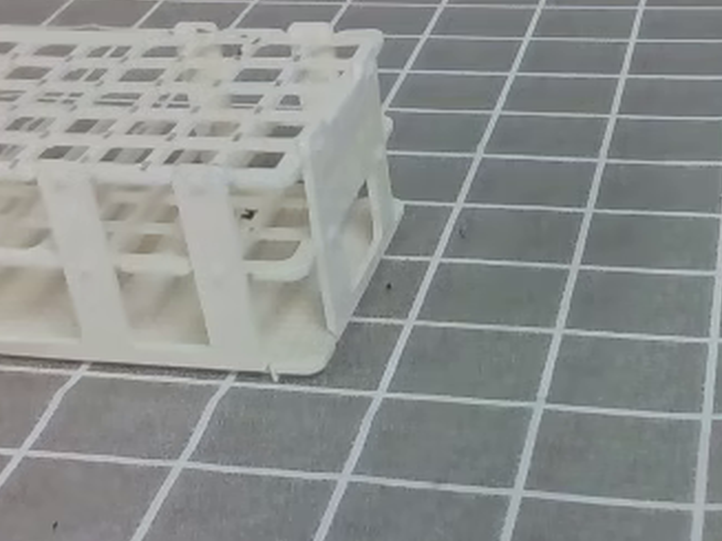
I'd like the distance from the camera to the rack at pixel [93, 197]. 37.2 centimetres.
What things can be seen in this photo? A white plastic rack and a grey surface with a white grid
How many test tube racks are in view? One
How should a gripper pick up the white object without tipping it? Grip its sides firmly and lift it level
